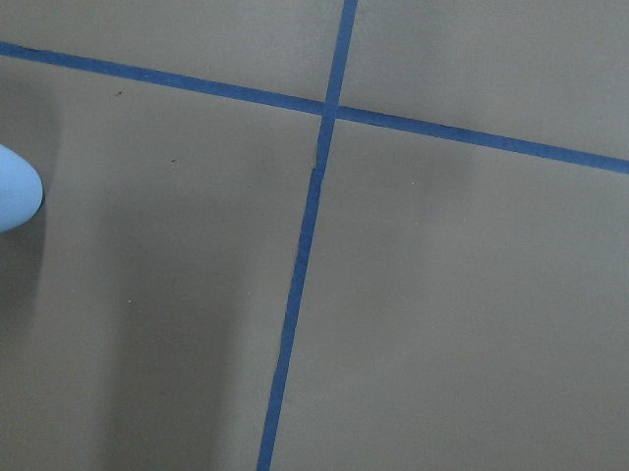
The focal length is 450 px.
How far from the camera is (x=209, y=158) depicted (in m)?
0.348

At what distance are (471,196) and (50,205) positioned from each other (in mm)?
323

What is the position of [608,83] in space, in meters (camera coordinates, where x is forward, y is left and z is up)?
(0.355, -0.230, 0.118)

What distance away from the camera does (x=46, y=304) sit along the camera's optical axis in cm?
34.6

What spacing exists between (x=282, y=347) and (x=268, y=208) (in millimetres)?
109

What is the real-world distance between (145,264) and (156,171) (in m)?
0.072

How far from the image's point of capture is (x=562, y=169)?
35.5 centimetres

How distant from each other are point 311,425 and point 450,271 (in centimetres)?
16.2

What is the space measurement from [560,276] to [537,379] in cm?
8.3

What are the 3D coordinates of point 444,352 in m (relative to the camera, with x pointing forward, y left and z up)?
(0.355, -0.101, -0.093)

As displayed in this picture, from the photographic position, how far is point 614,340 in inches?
14.13

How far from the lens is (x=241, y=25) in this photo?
0.347 meters

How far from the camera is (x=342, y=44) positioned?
0.349m

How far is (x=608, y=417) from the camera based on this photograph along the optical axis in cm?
36.0

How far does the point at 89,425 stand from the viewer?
13.74 inches

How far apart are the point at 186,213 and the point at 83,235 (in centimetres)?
8.0

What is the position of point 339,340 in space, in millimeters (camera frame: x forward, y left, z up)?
(353, -19, -83)

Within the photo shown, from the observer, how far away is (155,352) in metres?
0.349
